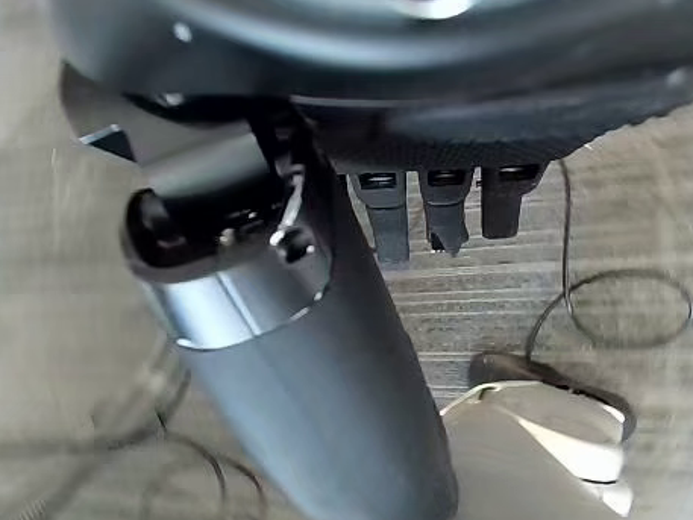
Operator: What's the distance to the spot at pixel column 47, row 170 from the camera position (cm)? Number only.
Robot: 93.1
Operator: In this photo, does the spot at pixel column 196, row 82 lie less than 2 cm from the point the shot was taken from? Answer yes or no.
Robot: No.
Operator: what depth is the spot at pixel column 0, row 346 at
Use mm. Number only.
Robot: 936
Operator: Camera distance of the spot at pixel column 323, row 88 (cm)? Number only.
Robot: 5.5
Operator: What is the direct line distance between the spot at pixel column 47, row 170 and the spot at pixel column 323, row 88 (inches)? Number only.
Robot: 41.3
